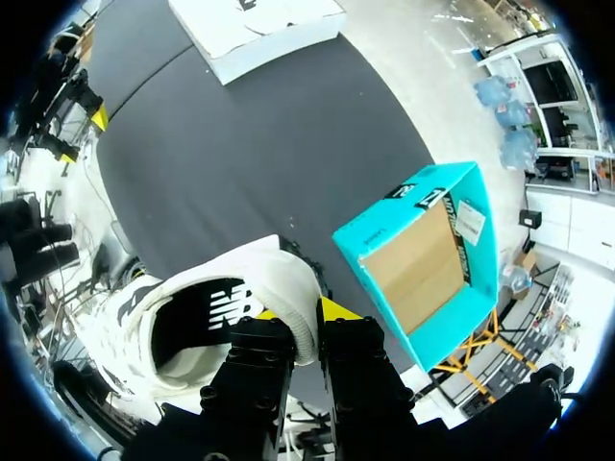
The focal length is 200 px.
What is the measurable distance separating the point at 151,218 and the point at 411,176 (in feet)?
1.926

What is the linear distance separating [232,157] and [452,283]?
654 mm

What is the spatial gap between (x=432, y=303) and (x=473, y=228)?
25.4 cm

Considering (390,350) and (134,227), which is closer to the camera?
(134,227)

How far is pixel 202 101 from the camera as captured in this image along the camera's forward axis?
1.057 ft

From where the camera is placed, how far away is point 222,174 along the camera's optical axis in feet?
1.173

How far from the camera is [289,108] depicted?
35.1 cm

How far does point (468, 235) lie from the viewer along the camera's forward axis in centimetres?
38.0

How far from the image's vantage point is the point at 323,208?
1.293 feet

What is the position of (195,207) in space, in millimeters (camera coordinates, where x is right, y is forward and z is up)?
(-227, 361, 37)

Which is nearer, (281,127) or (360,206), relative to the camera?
(281,127)

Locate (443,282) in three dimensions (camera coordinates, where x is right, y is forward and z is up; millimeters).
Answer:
(379, 468, -159)

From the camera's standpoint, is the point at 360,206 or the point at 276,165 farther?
the point at 360,206

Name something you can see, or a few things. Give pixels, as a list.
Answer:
- sneaker [212,318]

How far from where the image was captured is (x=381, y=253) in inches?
16.60

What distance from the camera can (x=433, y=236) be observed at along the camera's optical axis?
435mm

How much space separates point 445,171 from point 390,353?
53.4 cm

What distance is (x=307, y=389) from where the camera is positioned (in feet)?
1.625
